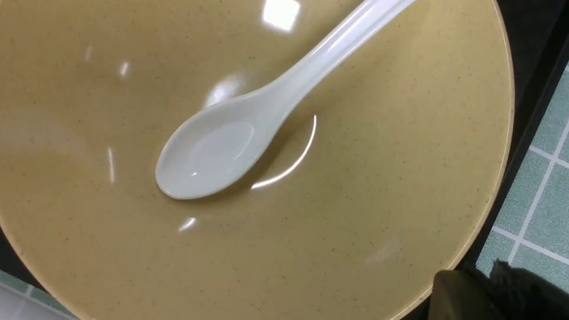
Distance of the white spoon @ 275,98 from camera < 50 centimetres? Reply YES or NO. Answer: YES
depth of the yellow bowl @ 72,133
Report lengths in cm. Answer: 26.0 centimetres
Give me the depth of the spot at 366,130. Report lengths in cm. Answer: 27.0 centimetres
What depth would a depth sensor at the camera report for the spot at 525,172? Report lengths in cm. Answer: 29.6 centimetres
